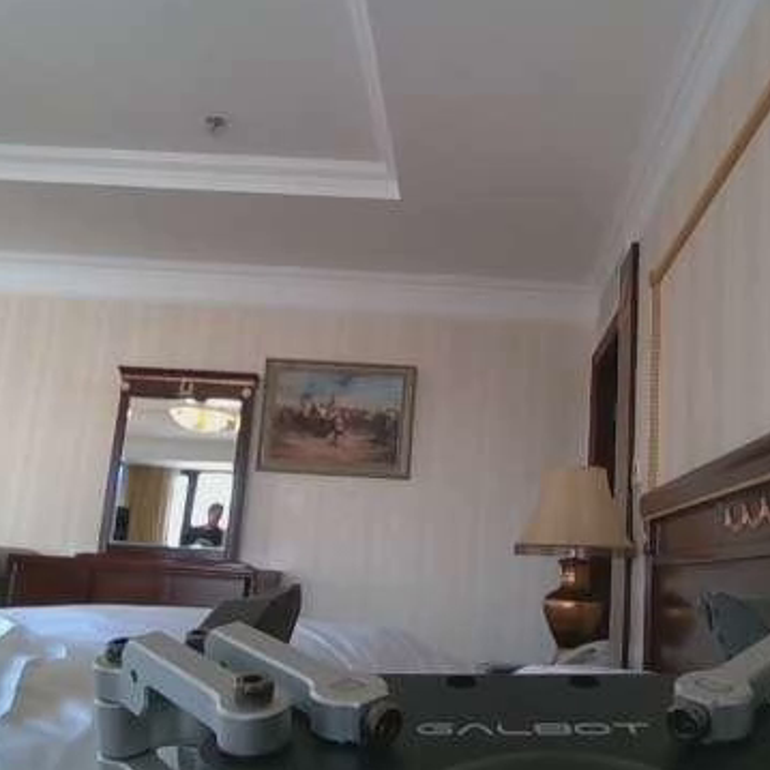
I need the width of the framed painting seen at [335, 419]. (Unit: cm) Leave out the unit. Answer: 77.6
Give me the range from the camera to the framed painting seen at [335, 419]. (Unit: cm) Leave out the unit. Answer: 439.9
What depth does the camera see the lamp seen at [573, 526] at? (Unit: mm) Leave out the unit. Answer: 2904
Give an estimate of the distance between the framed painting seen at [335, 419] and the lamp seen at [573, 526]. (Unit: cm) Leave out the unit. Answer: 185.7
